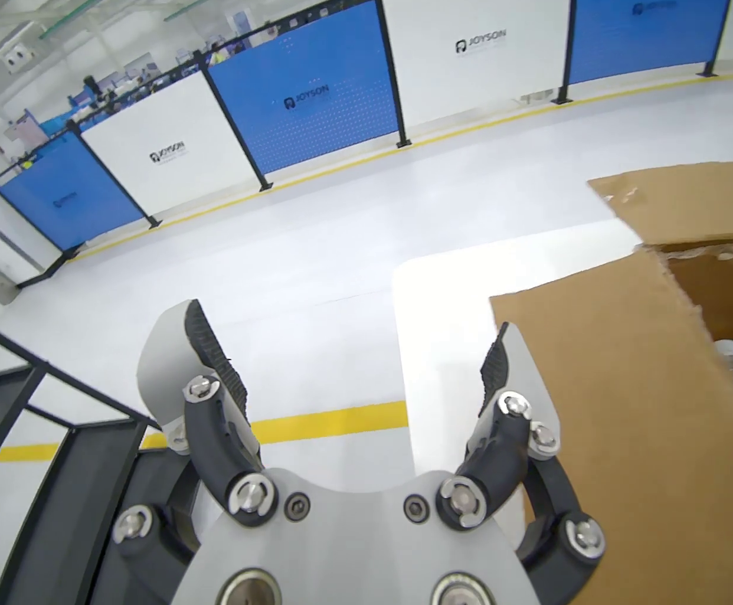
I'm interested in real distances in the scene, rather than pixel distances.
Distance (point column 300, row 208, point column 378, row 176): 0.68 metres
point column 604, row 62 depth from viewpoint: 2.28 metres
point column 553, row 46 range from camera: 2.19 metres
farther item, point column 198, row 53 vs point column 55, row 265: Point column 55, row 265
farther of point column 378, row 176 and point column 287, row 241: Point column 378, row 176
